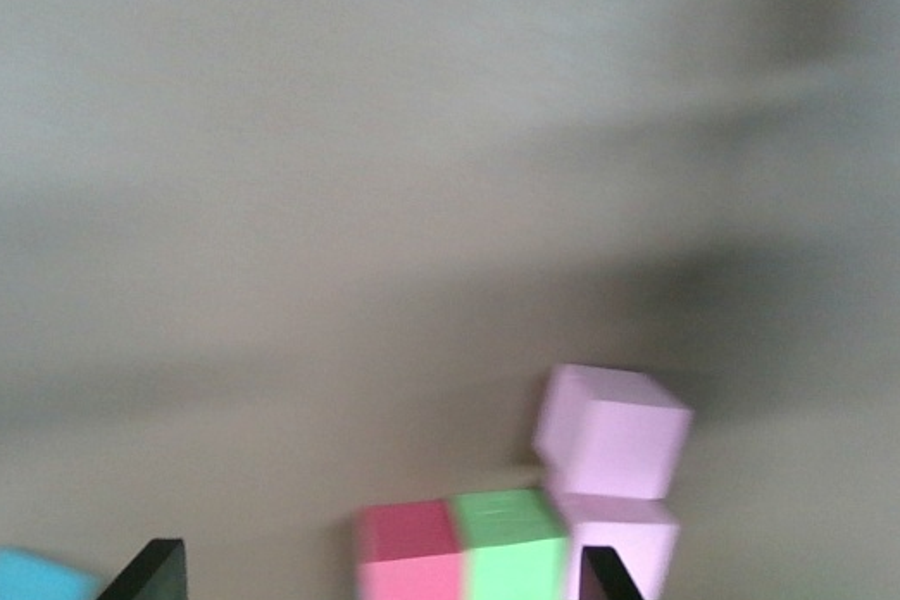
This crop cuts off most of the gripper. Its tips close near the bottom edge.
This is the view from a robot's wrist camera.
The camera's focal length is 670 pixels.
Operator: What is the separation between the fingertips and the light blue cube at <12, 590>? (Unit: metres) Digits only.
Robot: 0.340
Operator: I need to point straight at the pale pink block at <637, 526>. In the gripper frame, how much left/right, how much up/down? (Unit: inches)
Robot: 5.4 to the right and 3.1 down
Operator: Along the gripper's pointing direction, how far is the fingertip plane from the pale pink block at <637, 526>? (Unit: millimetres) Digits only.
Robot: 229
